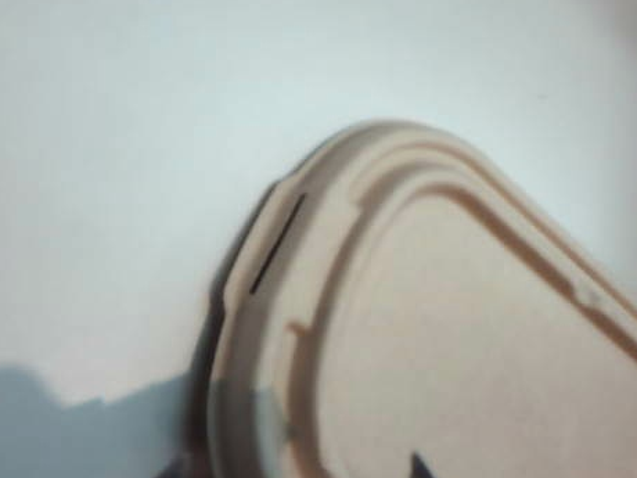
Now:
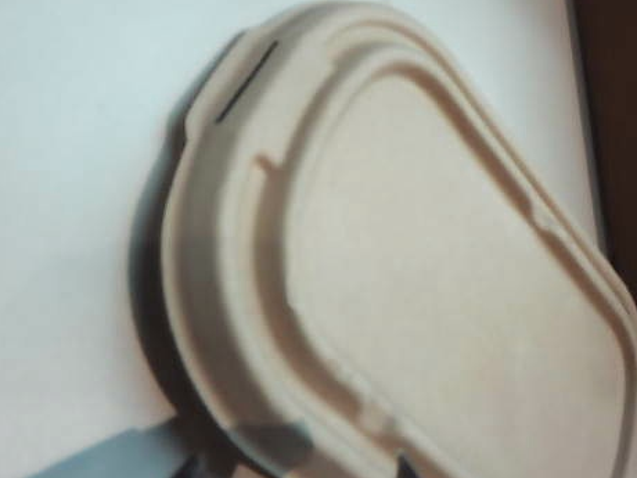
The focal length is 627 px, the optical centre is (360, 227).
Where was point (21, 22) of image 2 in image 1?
[300, 105]
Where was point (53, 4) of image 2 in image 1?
[319, 94]
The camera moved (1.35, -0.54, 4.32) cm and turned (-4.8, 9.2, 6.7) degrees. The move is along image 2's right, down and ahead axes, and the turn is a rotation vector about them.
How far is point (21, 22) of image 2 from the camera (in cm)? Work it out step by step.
Same point in image 1: (300, 105)
Lens distortion: small
With the camera's turn undone = (300, 105) rotated by (4.8, -9.2, -6.7) degrees = (176, 59)
Disparity in x = 176 - 21 = 155 px
Pixels from centre = 176 - 360 = -184 px
Depth = (focal length * move right - pixels from centre * move ahead) / disparity = (627 * 1.35 - (-184) * 4.32) / 155 = (846.45 - (-794.88)) / 155 = 1641.33 / 155 = 10.6 cm
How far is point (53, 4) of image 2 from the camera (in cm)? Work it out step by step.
Same point in image 1: (319, 94)
Lens distortion: small
With the camera's turn undone = (319, 94) rotated by (4.8, -9.2, -6.7) degrees = (195, 46)
Disparity in x = 195 - 53 = 142 px
Pixels from centre = 195 - 360 = -165 px
Depth = (focal length * move right - pixels from centre * move ahead) / disparity = (627 * 1.35 - (-165) * 4.32) / 142 = (846.45 - (-712.8)) / 142 = 1559.25 / 142 = 11.0 cm
